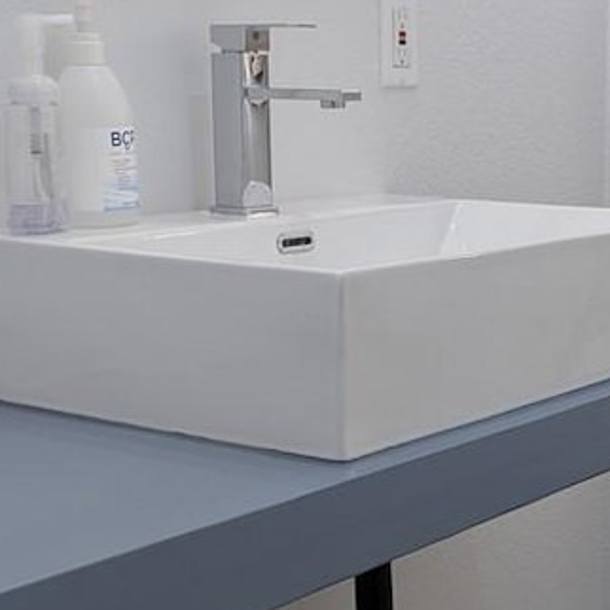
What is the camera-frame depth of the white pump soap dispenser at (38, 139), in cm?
136.0
